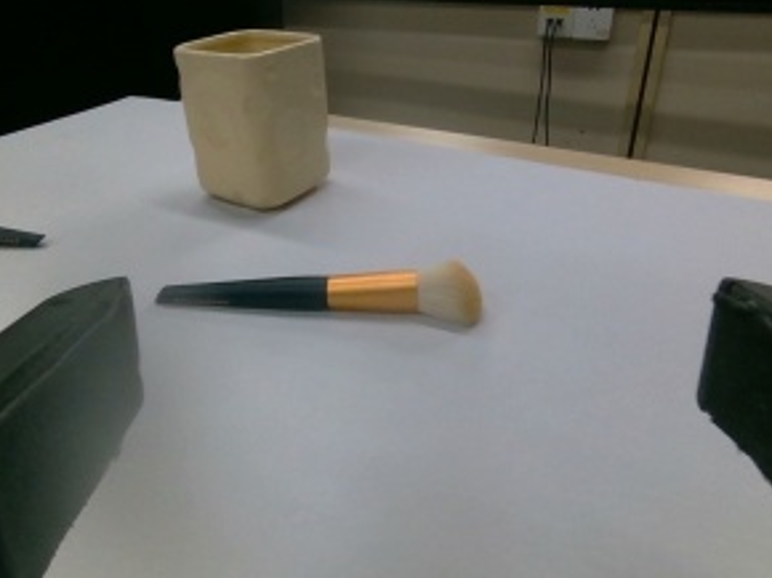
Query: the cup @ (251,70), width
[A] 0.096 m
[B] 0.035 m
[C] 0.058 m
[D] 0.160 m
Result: [A] 0.096 m
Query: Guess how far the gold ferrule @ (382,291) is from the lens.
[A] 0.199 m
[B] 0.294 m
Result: [B] 0.294 m
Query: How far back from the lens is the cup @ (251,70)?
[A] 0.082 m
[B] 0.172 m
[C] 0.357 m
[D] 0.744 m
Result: [C] 0.357 m
